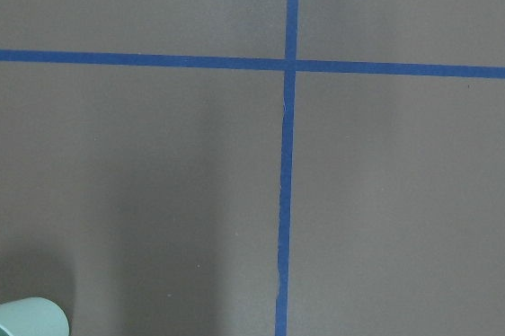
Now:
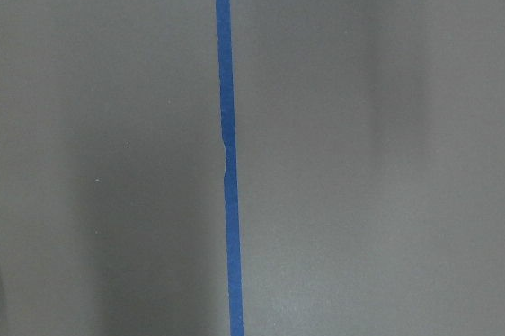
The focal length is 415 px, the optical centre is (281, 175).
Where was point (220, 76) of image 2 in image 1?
[279, 216]
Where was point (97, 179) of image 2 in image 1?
[169, 294]
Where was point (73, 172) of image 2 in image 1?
[149, 286]
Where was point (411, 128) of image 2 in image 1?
[431, 268]
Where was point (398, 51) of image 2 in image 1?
[423, 205]
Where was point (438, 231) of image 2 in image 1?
out of view
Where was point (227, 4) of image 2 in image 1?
[290, 160]
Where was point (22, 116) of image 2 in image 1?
[112, 237]
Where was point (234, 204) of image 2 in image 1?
[283, 322]
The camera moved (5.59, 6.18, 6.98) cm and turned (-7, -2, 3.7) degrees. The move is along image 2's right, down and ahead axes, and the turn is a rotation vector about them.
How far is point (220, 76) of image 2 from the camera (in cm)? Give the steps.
Same point in image 1: (279, 216)
Lens distortion: small
Without the rotation = (279, 216) rotated by (7, 2, -3.7) degrees = (294, 165)
Parallax in y = 165 - 76 = 89 px
Pixels from centre = 165 - 175 = -10 px
Depth = (focal length × move down - pixels from centre × move ahead) / parallax = (415 × 6.18 - (-10) × 6.98) / 89 = (2564.7 - (-69.8)) / 89 = 2634.5 / 89 = 29.6 cm
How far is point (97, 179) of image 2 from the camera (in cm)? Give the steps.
Same point in image 1: (169, 294)
Lens distortion: small
Without the rotation = (169, 294) rotated by (7, 2, -3.7) degrees = (193, 246)
Parallax in x = 193 - 97 = 96 px
Pixels from centre = 193 - 281 = -88 px
Depth = (focal length × move right - pixels from centre × move ahead) / parallax = (415 × 5.59 - (-88) × 6.98) / 96 = (2319.85 - (-614.24)) / 96 = 2934.09 / 96 = 30.6 cm
